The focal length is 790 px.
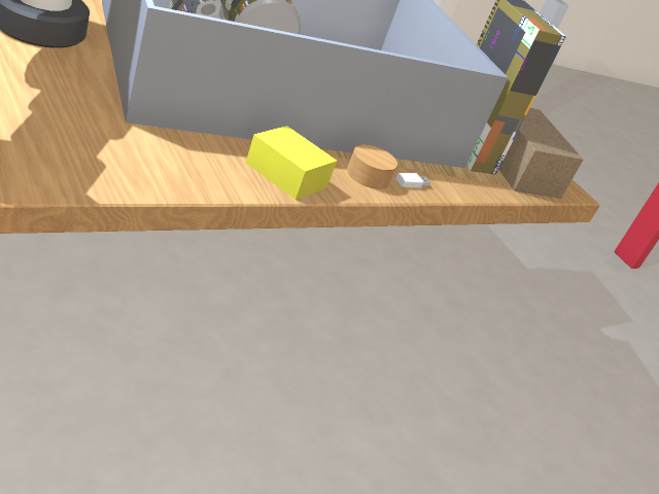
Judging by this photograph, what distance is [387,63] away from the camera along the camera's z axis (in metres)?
0.82

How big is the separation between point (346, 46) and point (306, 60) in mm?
43

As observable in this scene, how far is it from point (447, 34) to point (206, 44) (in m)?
0.36

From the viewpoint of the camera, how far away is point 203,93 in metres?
0.79

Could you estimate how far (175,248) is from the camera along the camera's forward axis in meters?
1.91

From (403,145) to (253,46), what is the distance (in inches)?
8.59

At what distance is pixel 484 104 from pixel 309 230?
1.30 meters

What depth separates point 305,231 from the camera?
2.15m

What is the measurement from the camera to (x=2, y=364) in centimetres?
147.0

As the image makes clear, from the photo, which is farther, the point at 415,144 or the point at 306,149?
the point at 415,144

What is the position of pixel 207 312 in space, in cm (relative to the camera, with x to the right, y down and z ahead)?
(-27.2, 14.6, 176.6)

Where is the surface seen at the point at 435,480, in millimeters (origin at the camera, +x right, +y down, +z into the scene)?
(210, 465, 1581)

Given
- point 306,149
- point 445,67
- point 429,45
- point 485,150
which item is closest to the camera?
point 306,149

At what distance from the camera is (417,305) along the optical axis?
2044 millimetres

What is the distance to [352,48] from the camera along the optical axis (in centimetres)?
80.2

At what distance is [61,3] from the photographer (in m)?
0.85

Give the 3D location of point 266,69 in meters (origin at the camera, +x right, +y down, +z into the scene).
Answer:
(-0.063, -0.177, 0.788)

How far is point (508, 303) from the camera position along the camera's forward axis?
2.19m

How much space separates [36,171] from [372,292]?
1412 millimetres

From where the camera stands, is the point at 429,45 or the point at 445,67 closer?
the point at 445,67

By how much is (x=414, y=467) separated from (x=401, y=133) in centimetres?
90.9

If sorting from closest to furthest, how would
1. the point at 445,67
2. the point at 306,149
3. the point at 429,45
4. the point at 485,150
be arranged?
the point at 306,149 < the point at 445,67 < the point at 485,150 < the point at 429,45
